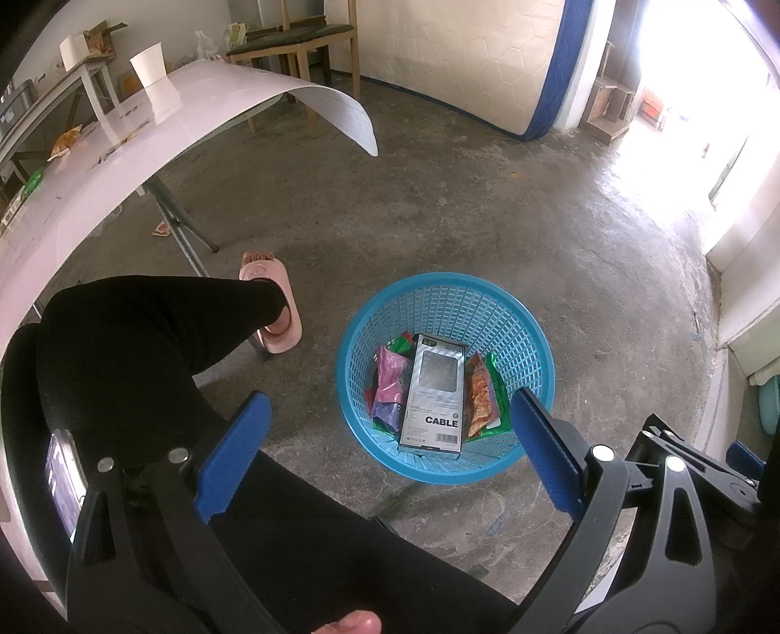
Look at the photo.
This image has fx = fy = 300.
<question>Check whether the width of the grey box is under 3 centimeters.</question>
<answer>no</answer>
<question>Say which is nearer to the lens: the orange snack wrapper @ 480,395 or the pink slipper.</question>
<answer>the orange snack wrapper</answer>
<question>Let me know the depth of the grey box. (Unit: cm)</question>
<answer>40.0 centimeters</answer>
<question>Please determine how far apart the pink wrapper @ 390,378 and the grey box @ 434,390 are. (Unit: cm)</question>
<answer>6.3 centimeters</answer>
